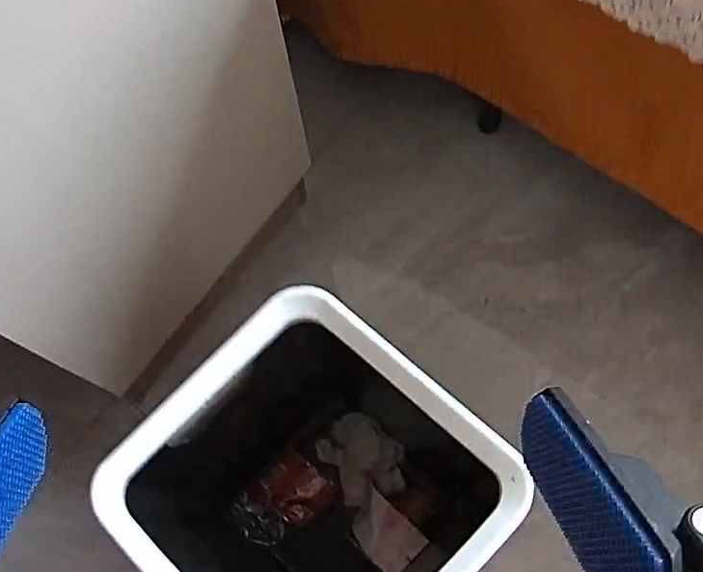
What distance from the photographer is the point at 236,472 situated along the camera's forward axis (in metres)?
0.53

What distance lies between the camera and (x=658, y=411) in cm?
61.5

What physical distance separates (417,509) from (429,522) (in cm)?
2.0

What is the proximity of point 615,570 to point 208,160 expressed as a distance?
0.45 metres

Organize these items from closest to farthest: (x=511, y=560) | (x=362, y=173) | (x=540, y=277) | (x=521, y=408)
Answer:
(x=511, y=560) < (x=521, y=408) < (x=540, y=277) < (x=362, y=173)

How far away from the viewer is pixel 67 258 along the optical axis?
0.38m

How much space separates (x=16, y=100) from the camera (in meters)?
0.27

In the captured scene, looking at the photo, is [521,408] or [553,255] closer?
[521,408]

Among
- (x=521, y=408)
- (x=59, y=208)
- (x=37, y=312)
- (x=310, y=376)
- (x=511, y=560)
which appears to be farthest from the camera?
(x=521, y=408)

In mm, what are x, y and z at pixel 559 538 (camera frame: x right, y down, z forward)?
(231, 275, 577)

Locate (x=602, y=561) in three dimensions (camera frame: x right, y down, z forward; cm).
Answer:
(4.0, 4.3, 8.0)

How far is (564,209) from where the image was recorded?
2.334 ft

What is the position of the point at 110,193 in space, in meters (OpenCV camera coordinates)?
(-0.168, -0.064, 0.388)

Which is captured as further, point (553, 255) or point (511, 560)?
point (553, 255)

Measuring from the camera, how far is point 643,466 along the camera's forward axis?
3.37 inches

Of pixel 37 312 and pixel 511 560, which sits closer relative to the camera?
pixel 37 312

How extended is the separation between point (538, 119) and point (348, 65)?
0.34 metres

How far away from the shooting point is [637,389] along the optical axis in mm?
626

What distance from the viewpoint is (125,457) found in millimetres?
341

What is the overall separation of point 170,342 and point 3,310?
0.944ft

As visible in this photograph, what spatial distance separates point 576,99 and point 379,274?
11.88 inches

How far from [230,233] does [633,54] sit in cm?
41.0

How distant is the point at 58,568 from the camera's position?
0.57 meters
